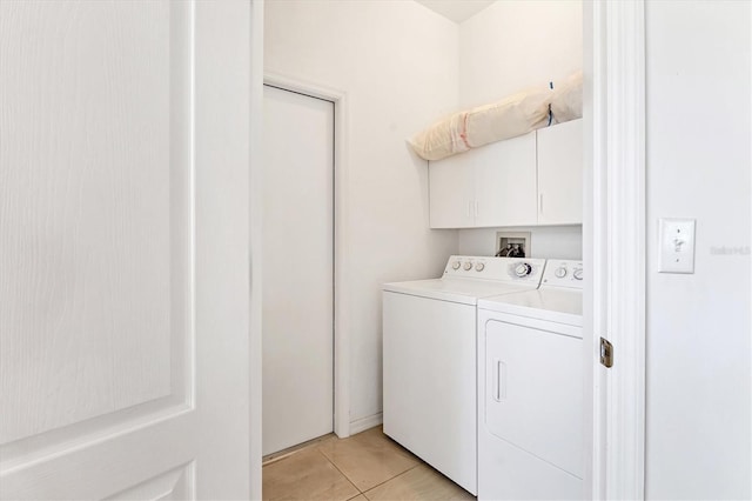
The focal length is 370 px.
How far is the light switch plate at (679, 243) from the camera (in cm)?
76.6
